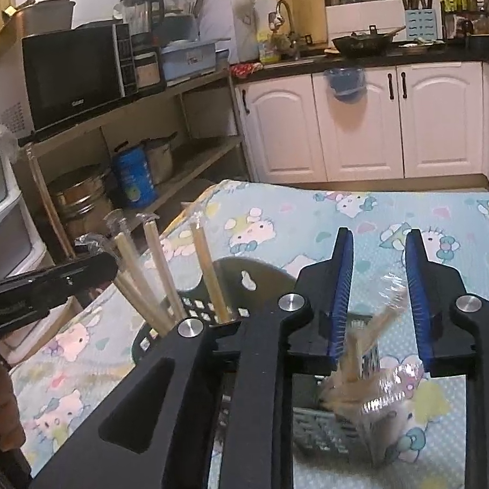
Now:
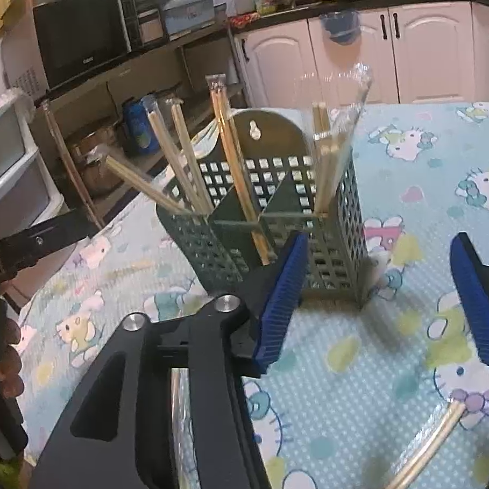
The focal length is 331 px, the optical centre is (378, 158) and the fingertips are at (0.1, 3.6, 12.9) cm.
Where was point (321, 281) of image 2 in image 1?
[331, 444]
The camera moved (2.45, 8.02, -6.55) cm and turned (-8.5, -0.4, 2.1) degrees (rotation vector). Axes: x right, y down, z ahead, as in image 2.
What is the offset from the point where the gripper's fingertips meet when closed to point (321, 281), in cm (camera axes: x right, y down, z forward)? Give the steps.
Match in image 1: (331, 444)
Lens distortion: too large to triangulate
Estimated depth ≈ 26.2 cm
Right of the camera ≈ -4.8 cm
Down from the camera ≈ 10.3 cm
From the fingertips = (right, down, depth) − fingertips = (-4.8, 10.3, 26.2) − (0.1, 3.6, 12.9) = (-4.9, 6.7, 13.3) cm
Would closing now pinch that exact spot? no
